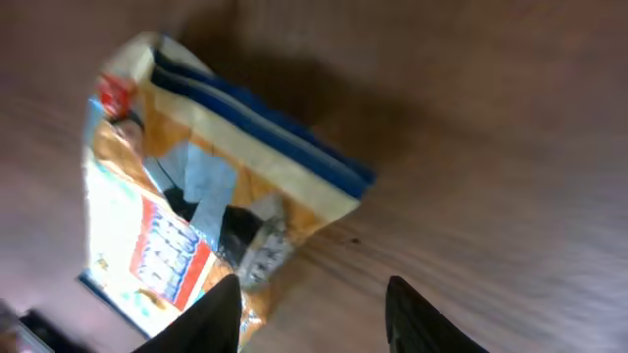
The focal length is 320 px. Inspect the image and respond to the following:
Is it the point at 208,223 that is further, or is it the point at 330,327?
the point at 330,327

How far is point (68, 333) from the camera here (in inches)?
16.32

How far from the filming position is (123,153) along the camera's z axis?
12.9cm

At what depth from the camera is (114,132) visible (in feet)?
0.423

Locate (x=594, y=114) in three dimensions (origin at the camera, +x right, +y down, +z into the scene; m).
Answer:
(0.078, -0.017, 0.087)

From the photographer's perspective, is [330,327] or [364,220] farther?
[330,327]

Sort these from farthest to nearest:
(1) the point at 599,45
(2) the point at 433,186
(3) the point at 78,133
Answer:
(3) the point at 78,133
(2) the point at 433,186
(1) the point at 599,45

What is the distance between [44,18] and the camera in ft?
0.623

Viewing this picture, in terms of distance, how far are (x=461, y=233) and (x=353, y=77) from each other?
0.228ft

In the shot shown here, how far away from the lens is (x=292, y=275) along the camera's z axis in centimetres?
16.8

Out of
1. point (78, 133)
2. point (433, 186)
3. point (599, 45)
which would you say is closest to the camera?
point (599, 45)

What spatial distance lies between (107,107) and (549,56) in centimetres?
15.7

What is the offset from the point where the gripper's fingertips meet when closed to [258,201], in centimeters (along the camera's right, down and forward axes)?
(-1.7, -2.6, 0.9)

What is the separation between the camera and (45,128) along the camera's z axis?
239mm

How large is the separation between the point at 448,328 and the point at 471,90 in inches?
2.80

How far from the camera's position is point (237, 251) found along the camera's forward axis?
4.13 inches

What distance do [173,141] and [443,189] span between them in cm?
10.1

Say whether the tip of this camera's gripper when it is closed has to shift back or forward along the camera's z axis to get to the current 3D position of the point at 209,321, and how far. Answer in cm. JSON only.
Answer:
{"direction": "back", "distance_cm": 2.7}

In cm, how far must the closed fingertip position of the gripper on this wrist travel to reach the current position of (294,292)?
8.3

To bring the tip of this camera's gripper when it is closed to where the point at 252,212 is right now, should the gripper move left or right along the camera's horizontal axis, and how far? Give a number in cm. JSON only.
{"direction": "left", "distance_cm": 1.9}

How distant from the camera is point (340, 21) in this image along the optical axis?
0.110 metres

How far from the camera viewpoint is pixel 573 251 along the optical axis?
0.333ft

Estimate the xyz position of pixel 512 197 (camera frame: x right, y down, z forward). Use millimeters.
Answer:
(66, 7, 104)

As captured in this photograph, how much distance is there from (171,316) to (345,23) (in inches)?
7.61

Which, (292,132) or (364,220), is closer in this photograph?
(292,132)

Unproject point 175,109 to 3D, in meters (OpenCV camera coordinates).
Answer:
(-0.051, -0.025, 0.120)

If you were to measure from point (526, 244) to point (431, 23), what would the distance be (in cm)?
8.0
